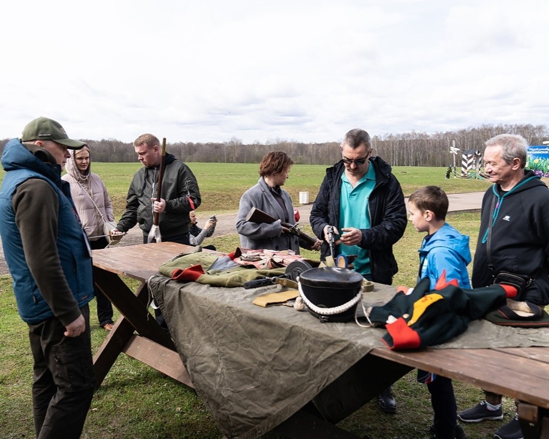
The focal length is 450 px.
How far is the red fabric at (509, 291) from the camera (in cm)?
217.0
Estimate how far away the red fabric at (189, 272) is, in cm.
282.4
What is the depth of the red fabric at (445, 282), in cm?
208.2
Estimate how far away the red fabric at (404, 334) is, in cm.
173.8
